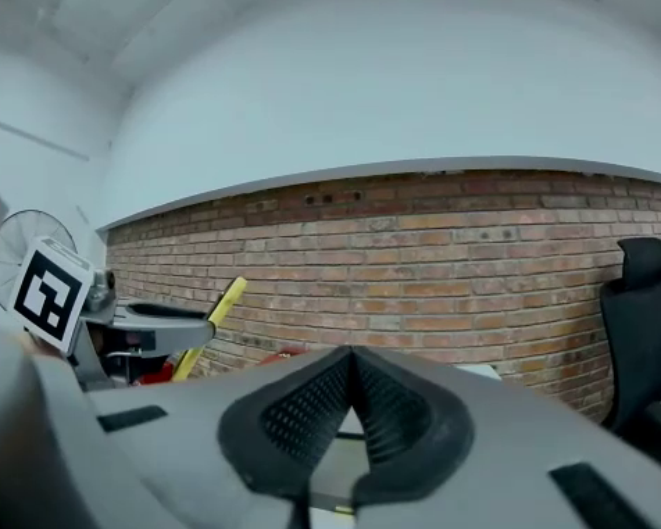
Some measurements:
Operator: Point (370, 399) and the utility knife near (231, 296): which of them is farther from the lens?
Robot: The utility knife near (231, 296) is the farther one.
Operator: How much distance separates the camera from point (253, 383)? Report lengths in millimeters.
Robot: Point (253, 383) sits about 74 mm away.
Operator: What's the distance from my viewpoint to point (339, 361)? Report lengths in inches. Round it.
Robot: I'd estimate 4 in.
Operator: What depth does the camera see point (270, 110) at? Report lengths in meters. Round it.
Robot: Close to 0.70 m.
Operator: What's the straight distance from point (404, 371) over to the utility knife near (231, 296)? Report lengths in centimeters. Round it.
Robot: It's about 20 cm.
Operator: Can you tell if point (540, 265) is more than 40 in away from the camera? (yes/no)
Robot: no
